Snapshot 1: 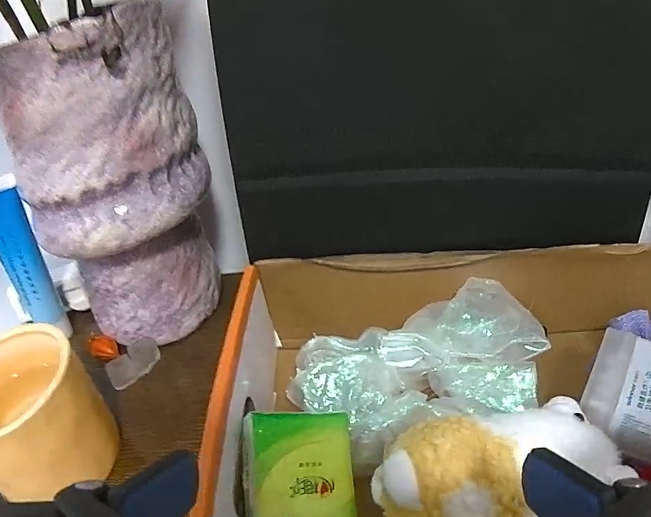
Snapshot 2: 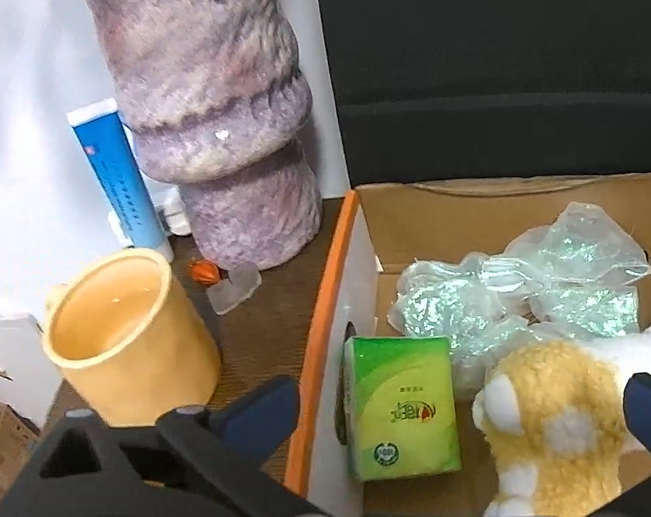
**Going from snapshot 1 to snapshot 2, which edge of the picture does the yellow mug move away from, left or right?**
Left.

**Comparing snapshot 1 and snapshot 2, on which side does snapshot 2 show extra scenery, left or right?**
Left.

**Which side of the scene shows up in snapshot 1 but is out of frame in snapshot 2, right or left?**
Right.

